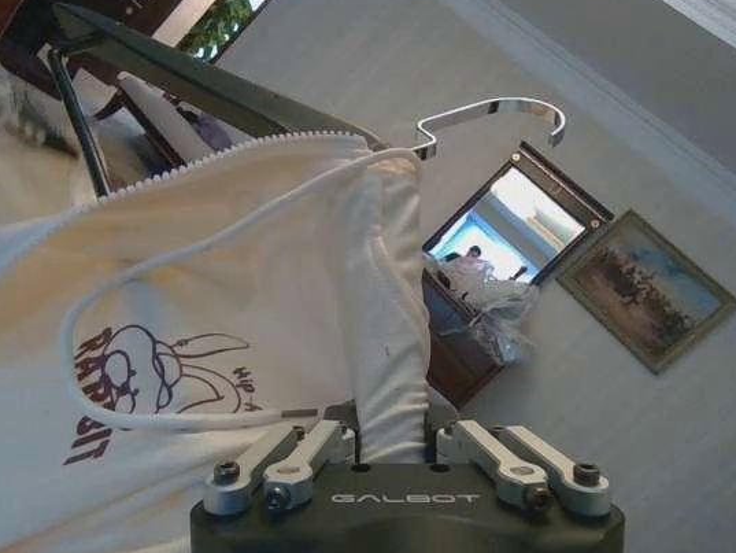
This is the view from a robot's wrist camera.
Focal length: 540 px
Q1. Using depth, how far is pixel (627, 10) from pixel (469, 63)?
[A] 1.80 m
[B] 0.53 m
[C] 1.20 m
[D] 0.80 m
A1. C

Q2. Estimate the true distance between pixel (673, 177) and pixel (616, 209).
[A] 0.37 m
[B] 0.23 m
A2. A

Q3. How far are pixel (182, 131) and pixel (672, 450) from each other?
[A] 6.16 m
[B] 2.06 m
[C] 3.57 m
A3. C

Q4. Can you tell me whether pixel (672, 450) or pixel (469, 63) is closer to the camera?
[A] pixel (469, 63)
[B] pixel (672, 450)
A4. B

